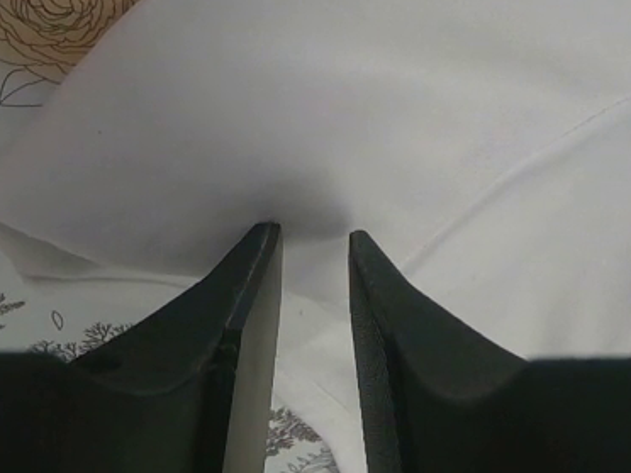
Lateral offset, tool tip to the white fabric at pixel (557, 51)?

Right 5.9 centimetres.

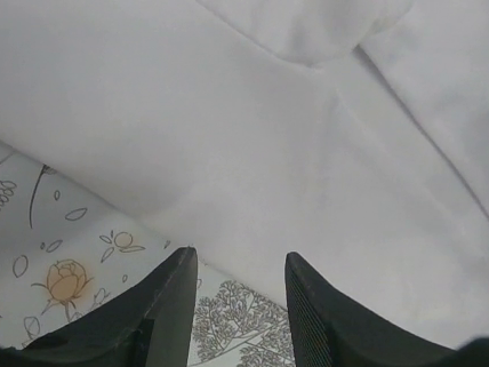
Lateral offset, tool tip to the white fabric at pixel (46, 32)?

Left 7.0 centimetres.

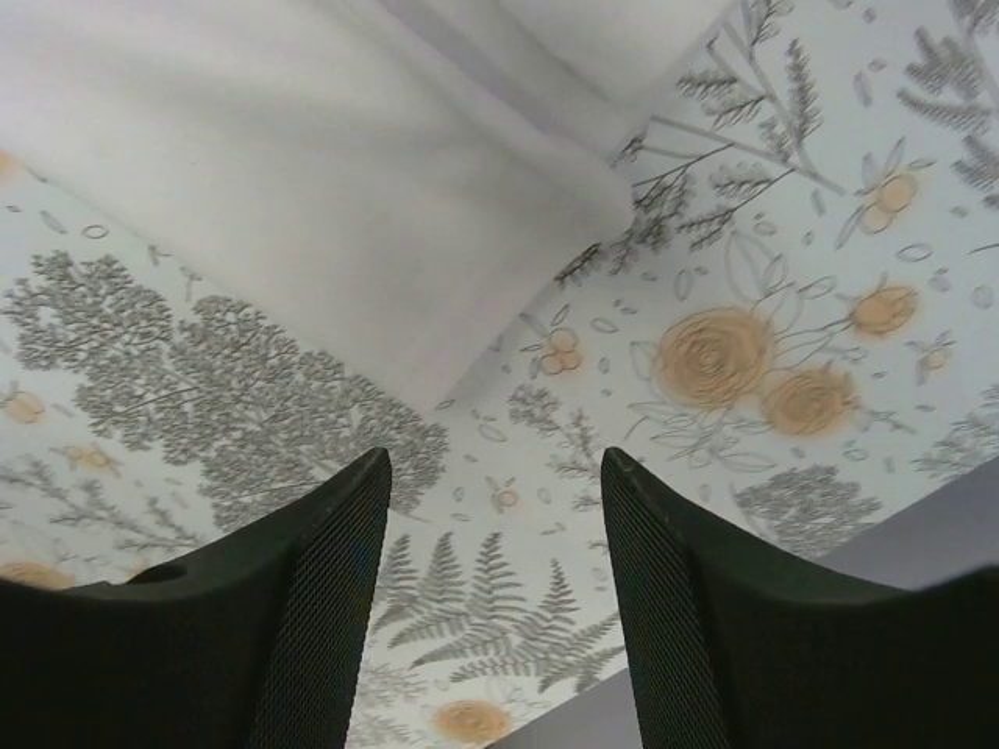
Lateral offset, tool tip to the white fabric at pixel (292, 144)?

Left 5.7 centimetres.

